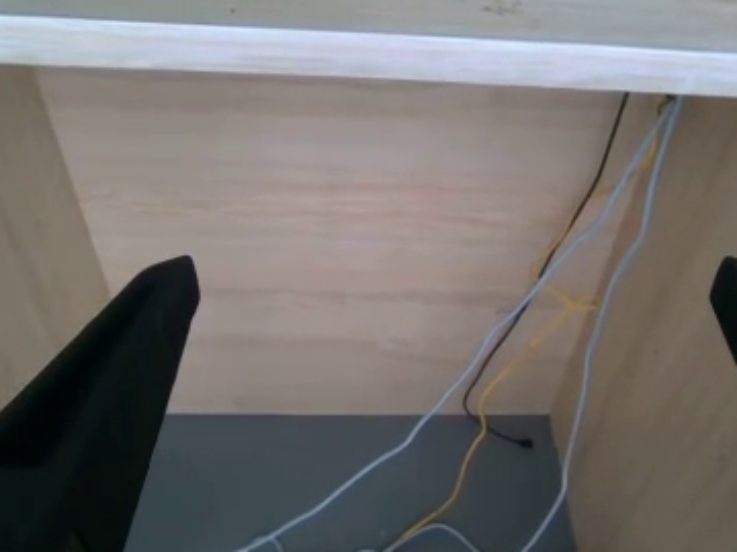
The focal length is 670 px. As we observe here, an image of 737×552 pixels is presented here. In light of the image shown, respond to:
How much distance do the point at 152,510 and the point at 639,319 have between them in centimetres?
82.1

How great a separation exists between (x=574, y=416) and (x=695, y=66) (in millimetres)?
895

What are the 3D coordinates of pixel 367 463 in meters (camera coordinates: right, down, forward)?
(-0.001, 0.327, 1.148)

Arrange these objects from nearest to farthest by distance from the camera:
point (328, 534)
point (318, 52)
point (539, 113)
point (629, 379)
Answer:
point (318, 52), point (539, 113), point (629, 379), point (328, 534)

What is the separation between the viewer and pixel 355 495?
1.110m

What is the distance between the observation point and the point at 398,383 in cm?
116.5

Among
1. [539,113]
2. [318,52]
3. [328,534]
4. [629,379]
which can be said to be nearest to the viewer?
[318,52]

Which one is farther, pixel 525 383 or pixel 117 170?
pixel 525 383

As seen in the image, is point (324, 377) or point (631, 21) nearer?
point (631, 21)

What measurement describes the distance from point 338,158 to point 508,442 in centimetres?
61.3

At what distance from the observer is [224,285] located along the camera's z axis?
1.006m

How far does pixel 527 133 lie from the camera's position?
82.3 centimetres

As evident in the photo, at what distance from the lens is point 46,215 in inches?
31.97

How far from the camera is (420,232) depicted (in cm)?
93.4

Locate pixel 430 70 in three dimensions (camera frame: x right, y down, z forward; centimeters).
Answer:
(2.5, -8.1, 26.9)

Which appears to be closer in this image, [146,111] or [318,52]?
[318,52]

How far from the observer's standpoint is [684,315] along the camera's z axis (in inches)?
29.39

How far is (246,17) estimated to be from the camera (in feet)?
0.878

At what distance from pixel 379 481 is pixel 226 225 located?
0.508m

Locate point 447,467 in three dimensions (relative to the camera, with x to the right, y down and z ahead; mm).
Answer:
(137, 334, 1140)

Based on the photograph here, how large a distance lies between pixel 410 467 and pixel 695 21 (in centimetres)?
97.1

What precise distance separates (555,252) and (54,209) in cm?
65.7

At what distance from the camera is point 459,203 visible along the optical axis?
899mm
